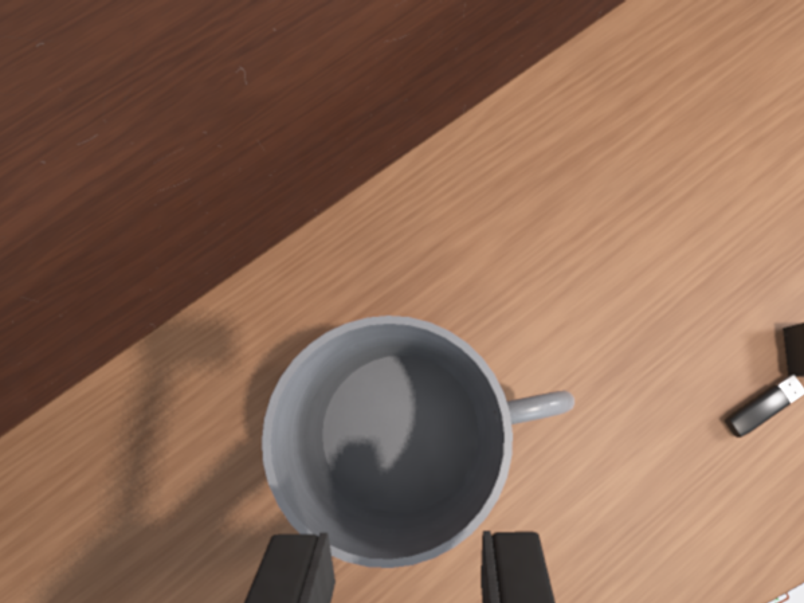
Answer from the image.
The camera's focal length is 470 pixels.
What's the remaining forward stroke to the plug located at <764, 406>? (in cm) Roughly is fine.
13cm.

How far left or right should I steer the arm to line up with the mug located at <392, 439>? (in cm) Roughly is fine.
Left 2cm.

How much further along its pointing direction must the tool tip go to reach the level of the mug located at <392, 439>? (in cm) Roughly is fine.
12cm.

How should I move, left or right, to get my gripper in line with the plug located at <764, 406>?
Right.

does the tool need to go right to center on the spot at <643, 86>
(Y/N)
Y.

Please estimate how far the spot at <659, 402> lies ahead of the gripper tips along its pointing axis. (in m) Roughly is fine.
0.14m.

